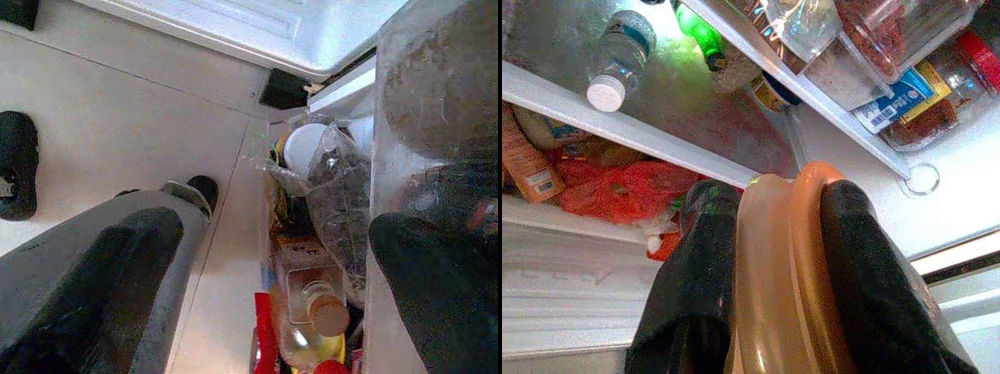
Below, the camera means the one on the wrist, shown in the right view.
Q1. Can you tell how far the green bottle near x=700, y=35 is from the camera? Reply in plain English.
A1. In camera coordinates, the green bottle near x=700, y=35 has a depth of 0.482 meters.

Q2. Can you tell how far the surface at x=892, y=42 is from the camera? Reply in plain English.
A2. In camera coordinates, the surface at x=892, y=42 has a depth of 0.256 meters.

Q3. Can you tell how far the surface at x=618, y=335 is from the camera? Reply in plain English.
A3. In camera coordinates, the surface at x=618, y=335 has a depth of 0.616 meters.

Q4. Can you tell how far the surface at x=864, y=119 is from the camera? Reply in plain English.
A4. In camera coordinates, the surface at x=864, y=119 has a depth of 0.356 meters.

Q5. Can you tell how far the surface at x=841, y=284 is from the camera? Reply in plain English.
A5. In camera coordinates, the surface at x=841, y=284 has a depth of 0.064 meters.

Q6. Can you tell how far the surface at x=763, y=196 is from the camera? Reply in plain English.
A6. In camera coordinates, the surface at x=763, y=196 has a depth of 0.093 meters.

